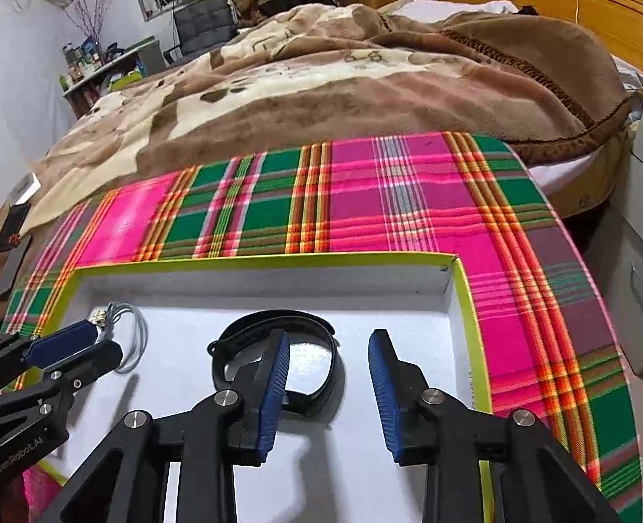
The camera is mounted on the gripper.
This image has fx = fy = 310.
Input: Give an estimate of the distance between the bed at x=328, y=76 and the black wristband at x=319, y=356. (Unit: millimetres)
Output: About 625 millimetres apart.
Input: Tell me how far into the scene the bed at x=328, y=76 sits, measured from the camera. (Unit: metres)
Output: Close to 0.586 metres.
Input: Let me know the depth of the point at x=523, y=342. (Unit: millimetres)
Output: I'd estimate 139 millimetres.
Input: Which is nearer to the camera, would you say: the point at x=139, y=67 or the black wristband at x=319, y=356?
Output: The black wristband at x=319, y=356.
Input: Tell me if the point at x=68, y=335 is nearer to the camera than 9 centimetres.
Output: No
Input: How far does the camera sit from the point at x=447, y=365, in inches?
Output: About 5.5 inches from the camera.
